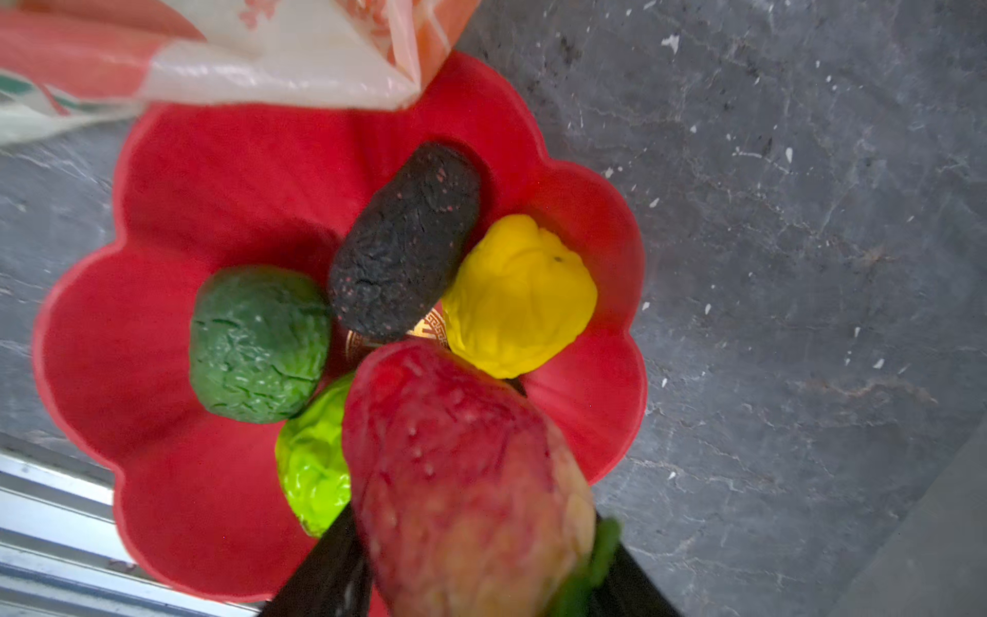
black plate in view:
Nope.
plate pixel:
x=203, y=176
